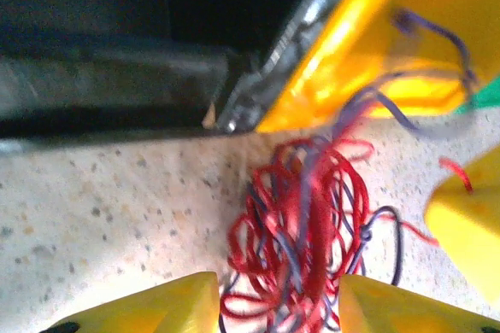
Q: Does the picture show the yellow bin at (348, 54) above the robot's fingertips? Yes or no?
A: yes
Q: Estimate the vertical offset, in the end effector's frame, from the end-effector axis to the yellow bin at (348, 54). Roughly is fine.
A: 0.06 m up
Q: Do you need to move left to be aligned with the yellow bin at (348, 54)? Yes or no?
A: no
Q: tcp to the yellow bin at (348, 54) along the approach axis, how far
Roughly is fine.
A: 0.02 m
